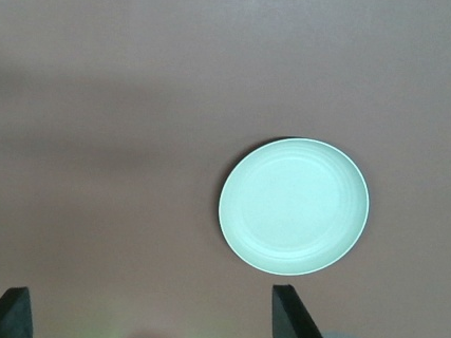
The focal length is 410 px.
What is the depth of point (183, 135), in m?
0.617
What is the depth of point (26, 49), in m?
0.595
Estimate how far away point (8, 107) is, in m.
0.620
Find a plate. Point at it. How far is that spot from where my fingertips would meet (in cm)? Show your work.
Where the fingertips would meet: at (152, 293), depth ≈ 16.4 cm
Plate: at (295, 198), depth ≈ 62.9 cm
Forward = object depth − fingertip depth = 62.9 − 16.4 = 46.5 cm
Right of the fingertips ≈ 19.0 cm
Down from the fingertips ≈ 2.3 cm
Total distance = √(forward² + right² + down²) = √(46.5² + 19.0² + 2.3²) = 50.3 cm
